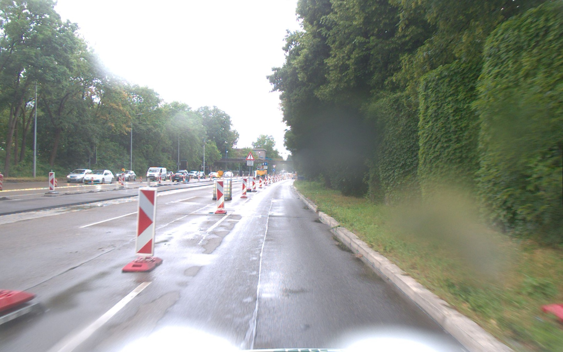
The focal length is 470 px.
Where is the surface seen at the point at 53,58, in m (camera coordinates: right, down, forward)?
(-19.56, -9.21, 39.88)

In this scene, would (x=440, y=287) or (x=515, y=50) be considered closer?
(x=440, y=287)

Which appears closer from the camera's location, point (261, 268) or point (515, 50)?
point (261, 268)

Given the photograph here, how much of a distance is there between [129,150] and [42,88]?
35.5 m

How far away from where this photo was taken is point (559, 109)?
743 cm

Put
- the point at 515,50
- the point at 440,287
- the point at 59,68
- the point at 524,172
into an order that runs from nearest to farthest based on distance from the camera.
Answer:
1. the point at 440,287
2. the point at 524,172
3. the point at 515,50
4. the point at 59,68

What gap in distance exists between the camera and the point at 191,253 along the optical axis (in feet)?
29.4

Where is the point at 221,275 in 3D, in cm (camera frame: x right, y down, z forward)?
(-99, 148, 720)

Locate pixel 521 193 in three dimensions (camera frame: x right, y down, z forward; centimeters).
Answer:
(403, 33, 811)

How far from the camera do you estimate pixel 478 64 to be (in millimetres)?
12703

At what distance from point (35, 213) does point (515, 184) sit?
15379mm

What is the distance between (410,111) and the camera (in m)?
18.0

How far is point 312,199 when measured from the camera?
2558 cm

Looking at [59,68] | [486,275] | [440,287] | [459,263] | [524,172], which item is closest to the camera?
[440,287]

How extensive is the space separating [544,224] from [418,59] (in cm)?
986

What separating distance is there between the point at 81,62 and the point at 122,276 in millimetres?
46906

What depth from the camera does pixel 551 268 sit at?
20.8 ft

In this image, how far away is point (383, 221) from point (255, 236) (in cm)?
358

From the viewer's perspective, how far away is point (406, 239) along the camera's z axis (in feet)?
31.0

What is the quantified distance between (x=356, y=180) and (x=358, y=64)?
7.68 metres

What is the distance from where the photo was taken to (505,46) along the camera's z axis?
9937 mm

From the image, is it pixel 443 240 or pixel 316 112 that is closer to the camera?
pixel 443 240

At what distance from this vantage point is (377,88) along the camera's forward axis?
833 inches
